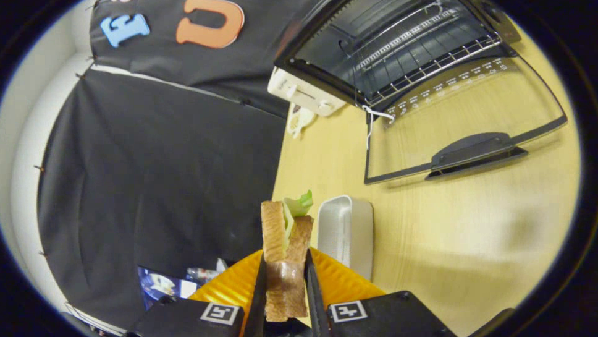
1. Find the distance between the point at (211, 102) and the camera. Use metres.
0.90 m
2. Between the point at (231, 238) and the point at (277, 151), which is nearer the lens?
the point at (231, 238)
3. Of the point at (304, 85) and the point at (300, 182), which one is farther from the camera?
the point at (300, 182)
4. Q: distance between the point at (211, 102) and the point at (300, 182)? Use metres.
0.72 m
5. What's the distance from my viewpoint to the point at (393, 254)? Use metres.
0.24 m
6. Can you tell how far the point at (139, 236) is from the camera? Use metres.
0.66 m
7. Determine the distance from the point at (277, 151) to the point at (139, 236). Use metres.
0.84 m
